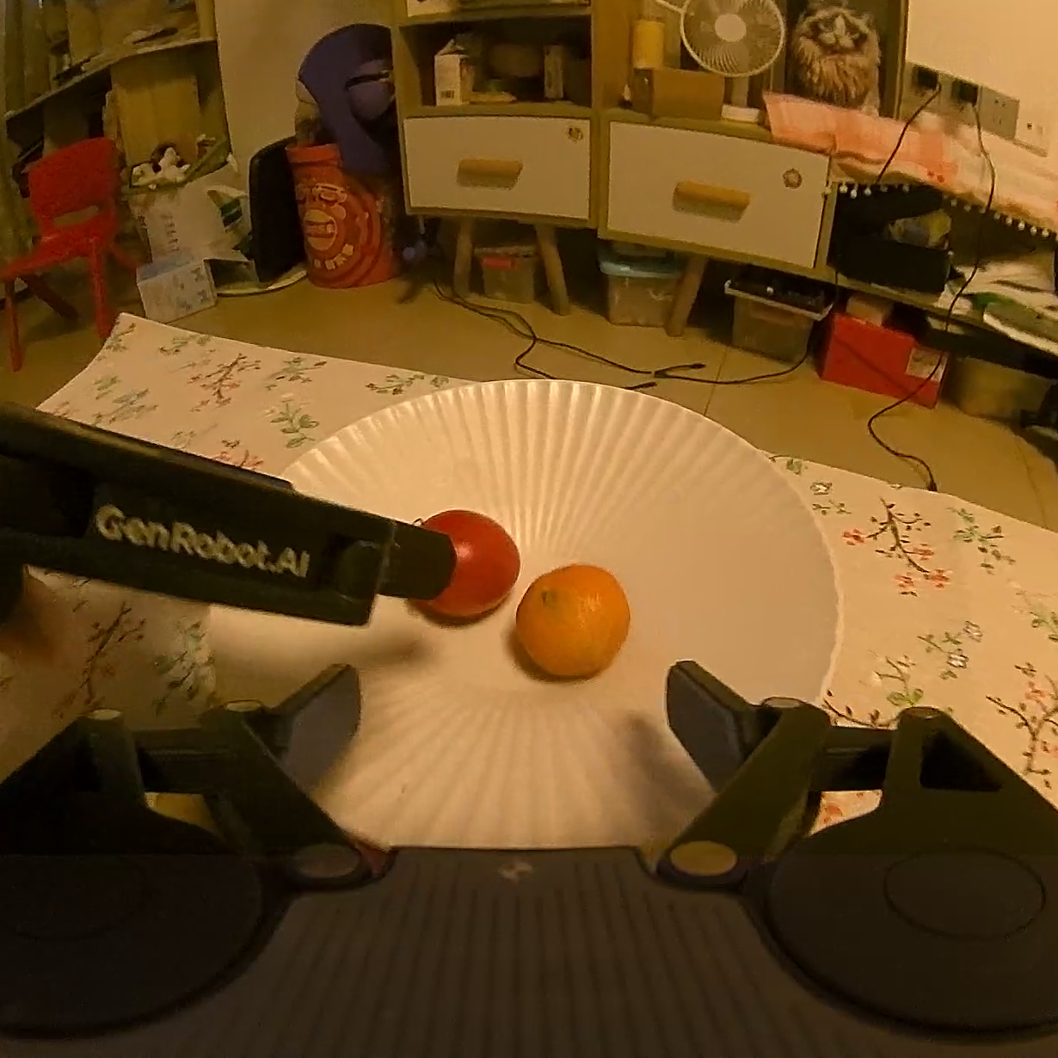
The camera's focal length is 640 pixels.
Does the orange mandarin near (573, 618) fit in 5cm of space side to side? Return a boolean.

True

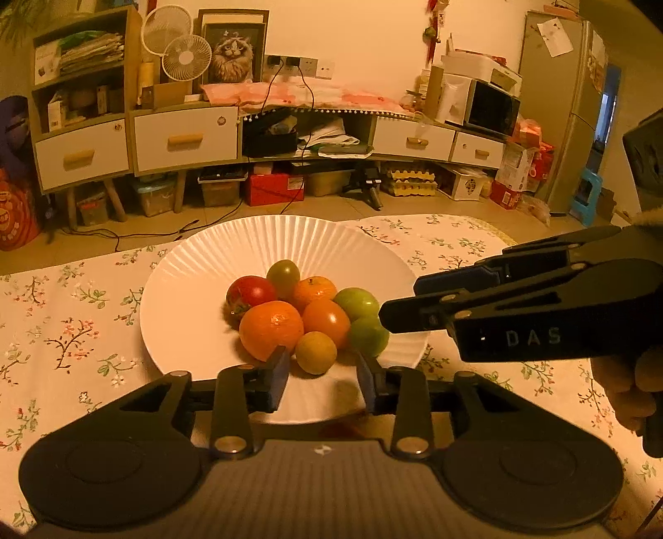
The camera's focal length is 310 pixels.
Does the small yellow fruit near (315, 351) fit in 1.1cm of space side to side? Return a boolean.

False

